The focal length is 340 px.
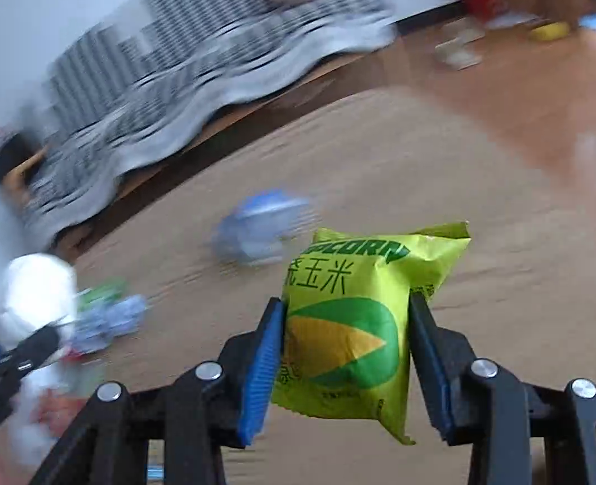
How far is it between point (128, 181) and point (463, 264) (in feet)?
3.902

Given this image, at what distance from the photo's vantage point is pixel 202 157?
168.1 centimetres

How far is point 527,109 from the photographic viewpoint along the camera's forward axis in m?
0.921

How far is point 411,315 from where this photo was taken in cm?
10.1

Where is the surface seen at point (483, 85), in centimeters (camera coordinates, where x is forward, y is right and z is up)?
(110.5, 71.6, 62.1)

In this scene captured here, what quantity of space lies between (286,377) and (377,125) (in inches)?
15.22

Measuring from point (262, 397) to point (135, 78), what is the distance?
1709mm

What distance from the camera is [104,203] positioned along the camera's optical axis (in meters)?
1.157

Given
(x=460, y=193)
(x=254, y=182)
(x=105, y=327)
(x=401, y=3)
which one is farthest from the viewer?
(x=401, y=3)

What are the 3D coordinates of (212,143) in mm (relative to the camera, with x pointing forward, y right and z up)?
(1740, -469, 520)

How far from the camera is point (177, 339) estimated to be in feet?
1.128

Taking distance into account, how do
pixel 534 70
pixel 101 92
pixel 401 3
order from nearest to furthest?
1. pixel 534 70
2. pixel 101 92
3. pixel 401 3

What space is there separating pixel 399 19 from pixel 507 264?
2.028m

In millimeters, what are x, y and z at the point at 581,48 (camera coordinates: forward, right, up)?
(991, 1296, 909)

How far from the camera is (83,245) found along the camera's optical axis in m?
1.760

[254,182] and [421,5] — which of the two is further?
[421,5]

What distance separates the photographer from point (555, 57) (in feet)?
3.381

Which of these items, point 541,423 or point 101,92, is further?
point 101,92

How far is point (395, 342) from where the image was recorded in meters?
0.095

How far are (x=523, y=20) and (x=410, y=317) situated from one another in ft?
7.090

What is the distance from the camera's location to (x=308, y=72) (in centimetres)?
106.3

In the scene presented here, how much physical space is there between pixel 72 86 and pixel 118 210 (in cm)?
76.3

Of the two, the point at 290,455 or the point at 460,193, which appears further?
the point at 460,193
